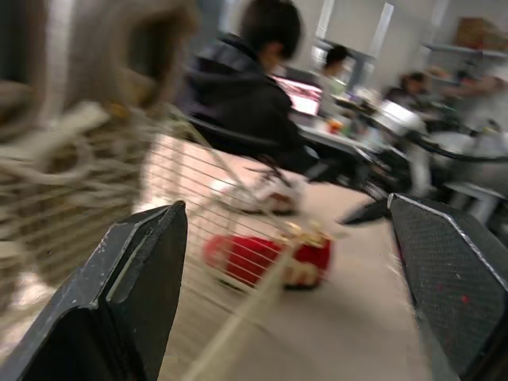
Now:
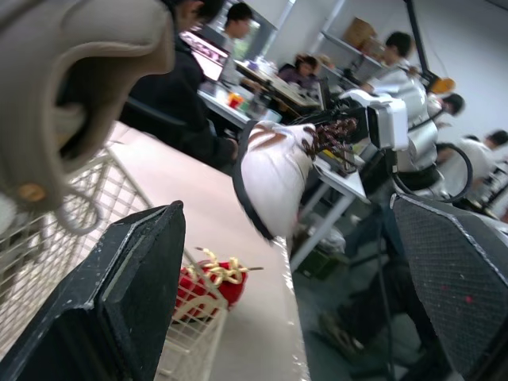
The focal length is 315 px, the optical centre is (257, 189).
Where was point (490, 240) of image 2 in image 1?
on the gripper
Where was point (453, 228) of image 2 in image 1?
on the gripper
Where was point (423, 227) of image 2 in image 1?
on the gripper
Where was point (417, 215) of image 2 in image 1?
on the gripper
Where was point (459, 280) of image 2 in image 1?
on the gripper
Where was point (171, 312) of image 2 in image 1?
on the gripper
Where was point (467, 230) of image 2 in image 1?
on the gripper
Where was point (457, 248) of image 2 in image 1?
on the gripper
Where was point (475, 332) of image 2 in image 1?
on the gripper
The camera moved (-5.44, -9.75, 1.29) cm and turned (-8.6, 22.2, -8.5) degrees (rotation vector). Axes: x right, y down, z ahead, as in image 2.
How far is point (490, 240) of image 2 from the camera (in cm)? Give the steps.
In image 1: it moves with the camera, so can't triangulate
Estimated depth ≈ 6.5 cm
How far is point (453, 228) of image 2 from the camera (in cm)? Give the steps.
In image 1: it moves with the camera, so can't triangulate
Estimated depth ≈ 7.1 cm
